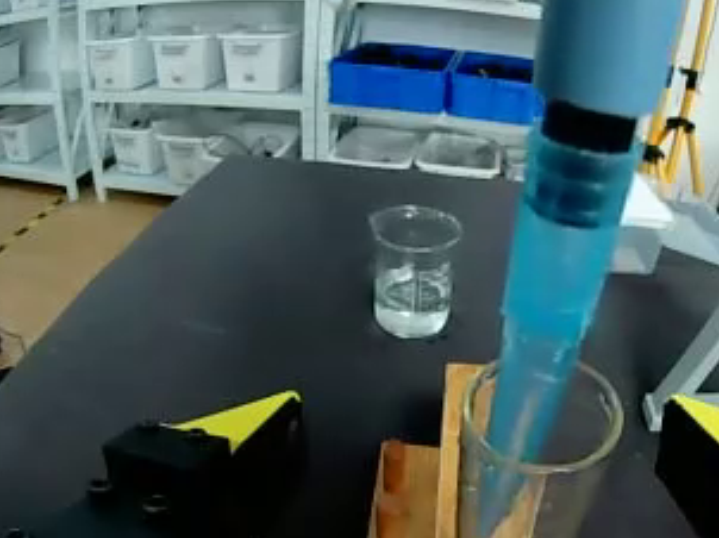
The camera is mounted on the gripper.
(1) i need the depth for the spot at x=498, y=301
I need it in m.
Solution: 0.418
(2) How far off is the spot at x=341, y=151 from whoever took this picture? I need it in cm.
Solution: 199.8
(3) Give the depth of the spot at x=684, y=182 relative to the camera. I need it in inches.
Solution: 80.7
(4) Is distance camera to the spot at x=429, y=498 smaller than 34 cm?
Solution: yes
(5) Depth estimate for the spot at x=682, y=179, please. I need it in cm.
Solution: 204.6
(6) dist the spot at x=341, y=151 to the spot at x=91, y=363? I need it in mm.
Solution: 1744
